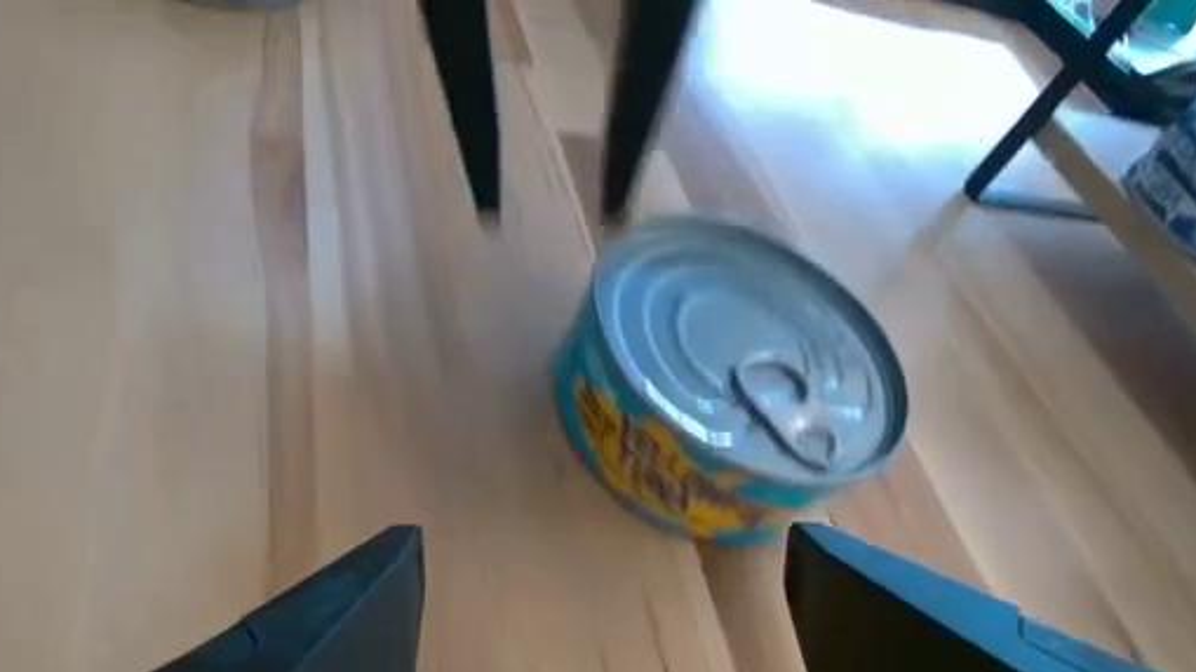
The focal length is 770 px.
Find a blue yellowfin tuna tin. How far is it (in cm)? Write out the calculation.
Location: (729, 377)
Opposite edges: (587, 295), (861, 478)
Size in pixels = sqrt((861 - 587)^2 + (478 - 295)^2) = 329 px
Actual size ≈ 7.3 cm
Distance = focal length * actual size / size in pixels = 770 * 7.3 / 329 = 17.1 cm
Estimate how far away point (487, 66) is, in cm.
13.2
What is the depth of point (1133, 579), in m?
0.228
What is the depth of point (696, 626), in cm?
17.3
